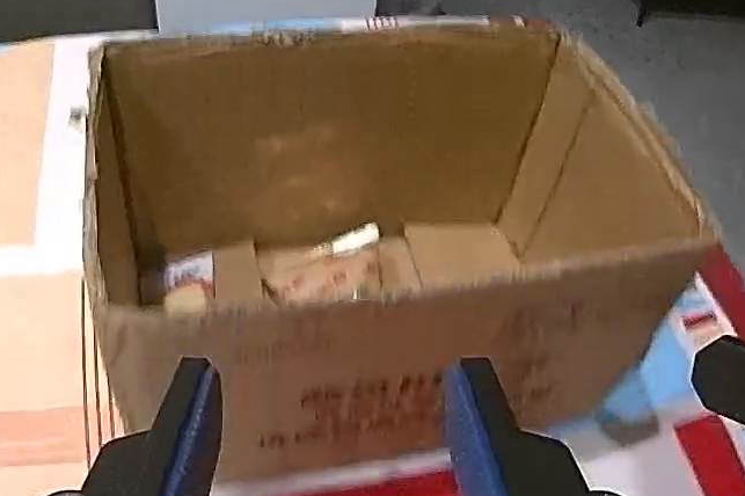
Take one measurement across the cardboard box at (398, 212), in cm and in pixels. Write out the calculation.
Actual size ≈ 19.8 cm
Opposite edges: (387, 27), (413, 451)
Apparent size = √((413 - 387)² + (451 - 27)²) = 425 px
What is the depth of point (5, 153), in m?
0.464
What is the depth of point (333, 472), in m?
0.330
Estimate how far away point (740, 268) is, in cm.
146.5
